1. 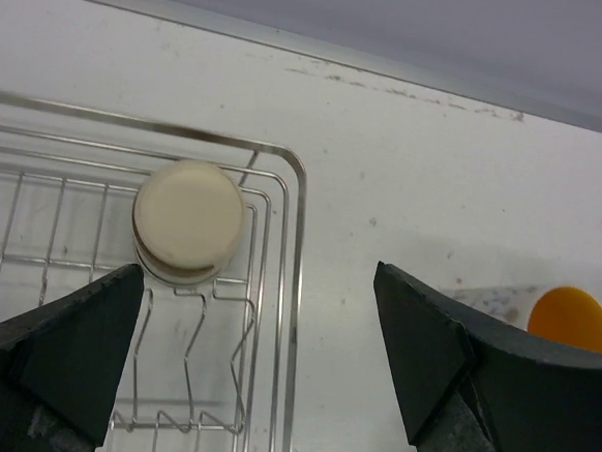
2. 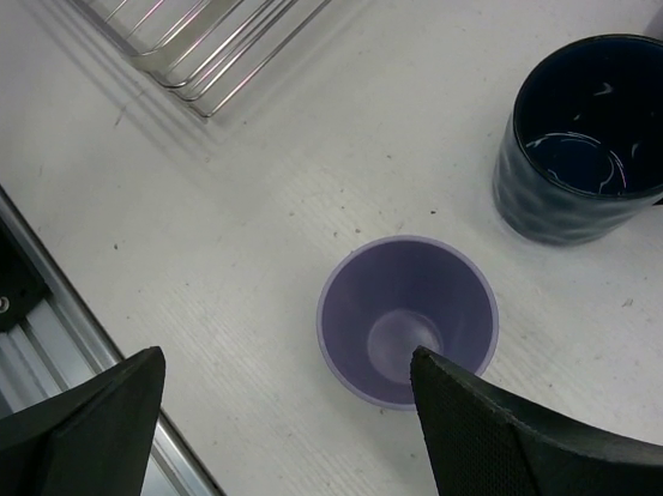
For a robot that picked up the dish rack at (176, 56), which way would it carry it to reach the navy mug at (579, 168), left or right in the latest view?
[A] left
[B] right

[B]

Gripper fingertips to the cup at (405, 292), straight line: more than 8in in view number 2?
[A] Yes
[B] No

[B]

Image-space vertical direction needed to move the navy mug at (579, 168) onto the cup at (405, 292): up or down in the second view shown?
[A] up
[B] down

[B]

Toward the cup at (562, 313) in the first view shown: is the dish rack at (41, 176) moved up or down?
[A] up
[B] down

[B]

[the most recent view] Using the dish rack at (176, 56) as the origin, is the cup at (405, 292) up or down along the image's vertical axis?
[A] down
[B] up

[A]

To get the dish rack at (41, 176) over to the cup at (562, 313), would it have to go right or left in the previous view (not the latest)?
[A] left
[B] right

[B]

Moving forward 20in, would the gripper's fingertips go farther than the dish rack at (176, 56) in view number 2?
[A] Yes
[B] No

[A]

